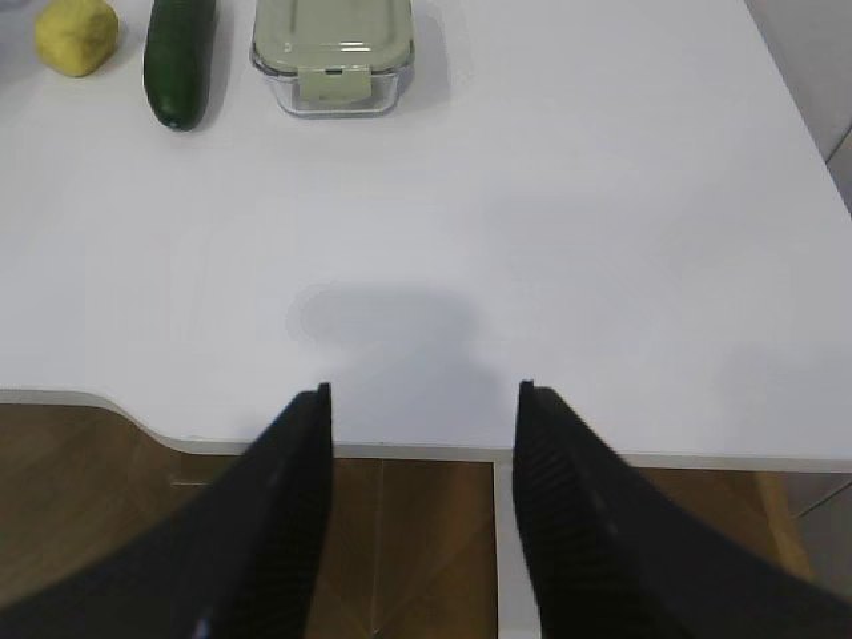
(1) In the gripper's frame of reference, is the lunch box near 330,55 up or down from the jaws' axis, and how much? A rough figure will do.
Solution: To bring the jaws onto the lunch box near 330,55 vertically in the wrist view, the gripper should travel 4 centimetres up.
(2) Operator question: is the cucumber near 180,56 to the gripper's left in this view? Yes or no?
Solution: Yes.
(3) The cucumber near 180,56: does the gripper go up or down in its camera picture to point straight at it?
Solution: Per the wrist feed, pointing the jaws at the cucumber near 180,56 needs a move up.
(4) What's the remaining forward stroke to the lunch box near 330,55? A rough figure will do.
Solution: The forward offset of the lunch box near 330,55 from the gripper's fingertips along the tool axis is 34 centimetres.
(5) Tell me how much farther the gripper must advance to line up with the cucumber near 180,56. A rough figure will do.
Solution: The gripper's remaining advance to be level with the cucumber near 180,56 is 38 centimetres.
